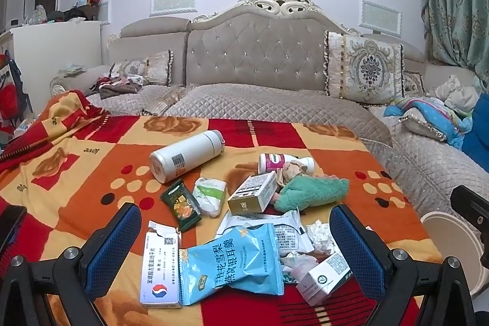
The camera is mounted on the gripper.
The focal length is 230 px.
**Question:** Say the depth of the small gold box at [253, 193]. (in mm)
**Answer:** 316

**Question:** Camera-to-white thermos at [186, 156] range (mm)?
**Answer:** 424

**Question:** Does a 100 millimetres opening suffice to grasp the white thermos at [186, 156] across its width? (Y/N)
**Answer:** Y

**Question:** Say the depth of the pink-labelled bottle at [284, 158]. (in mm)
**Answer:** 425

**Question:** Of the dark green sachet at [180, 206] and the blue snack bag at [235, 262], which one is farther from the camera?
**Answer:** dark green sachet

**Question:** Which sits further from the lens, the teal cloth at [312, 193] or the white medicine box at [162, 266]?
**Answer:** teal cloth

